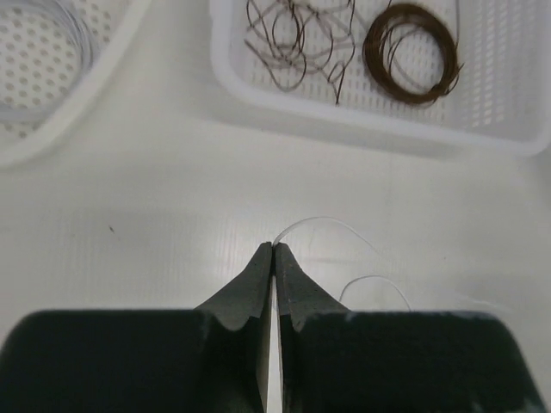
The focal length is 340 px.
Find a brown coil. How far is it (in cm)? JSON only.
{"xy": [405, 15], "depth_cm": 40.6}
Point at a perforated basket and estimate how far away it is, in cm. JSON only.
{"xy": [498, 107], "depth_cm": 38.4}
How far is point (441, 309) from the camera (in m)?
0.412
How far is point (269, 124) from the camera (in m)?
0.365
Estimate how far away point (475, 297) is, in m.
0.428
